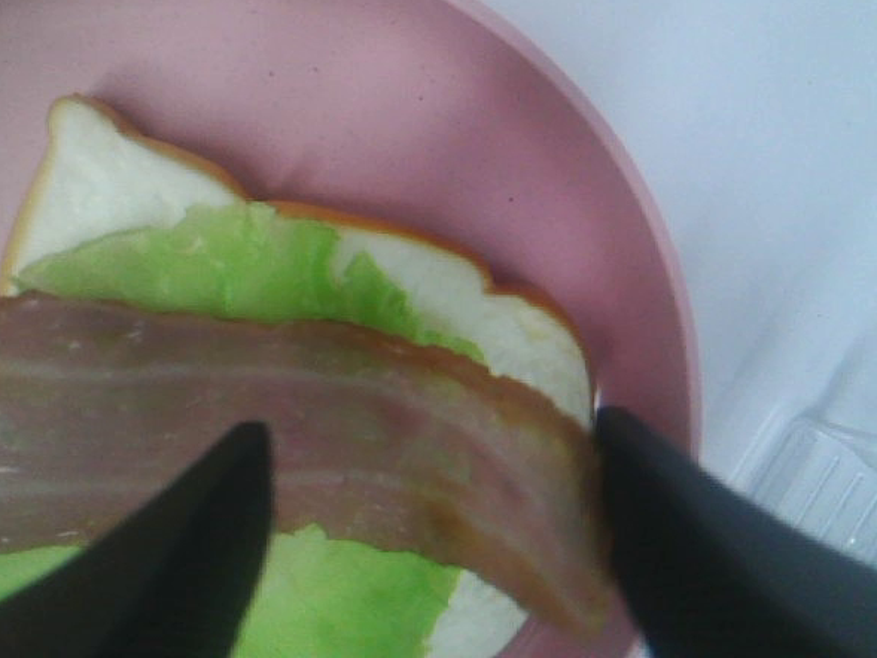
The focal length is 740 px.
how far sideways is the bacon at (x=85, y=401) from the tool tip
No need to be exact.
6 centimetres left

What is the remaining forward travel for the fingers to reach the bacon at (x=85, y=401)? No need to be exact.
roughly 1 centimetre

